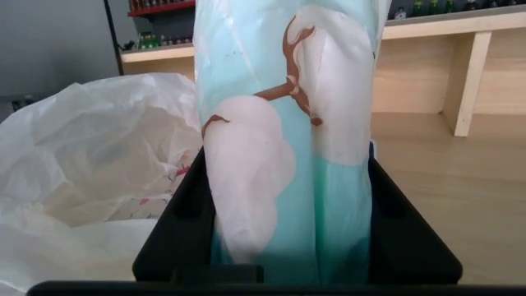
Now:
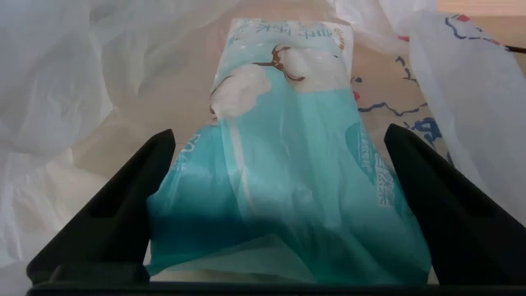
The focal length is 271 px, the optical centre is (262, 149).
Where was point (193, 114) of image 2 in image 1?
[113, 182]
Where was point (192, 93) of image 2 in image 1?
[114, 170]
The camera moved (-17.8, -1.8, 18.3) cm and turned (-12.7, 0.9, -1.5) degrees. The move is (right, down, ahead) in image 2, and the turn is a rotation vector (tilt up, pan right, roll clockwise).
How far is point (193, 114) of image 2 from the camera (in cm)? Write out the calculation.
Match in image 1: (113, 182)
Lens distortion: small
Corrected for the turn = (113, 182) rotated by (12.7, -0.9, 1.5) degrees = (107, 118)
Parallax in x = 107 - 193 = -86 px
Pixels from centre = 107 - 262 = -155 px
Depth = (focal length * move right - pixels from centre * move ahead) / parallax = (271 * (-17.8) - (-155) * 18.3) / (-86) = (-4823.8 - (-2836.5)) / (-86) = -1987.3 / (-86) = 23.1 cm
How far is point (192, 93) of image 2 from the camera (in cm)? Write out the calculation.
Match in image 1: (114, 170)
Lens distortion: small
Corrected for the turn = (114, 170) rotated by (12.7, -0.9, 1.5) degrees = (107, 106)
Parallax in x = 107 - 192 = -85 px
Pixels from centre = 107 - 262 = -155 px
Depth = (focal length * move right - pixels from centre * move ahead) / parallax = (271 * (-17.8) - (-155) * 18.3) / (-85) = (-4823.8 - (-2836.5)) / (-85) = -1987.3 / (-85) = 23.4 cm
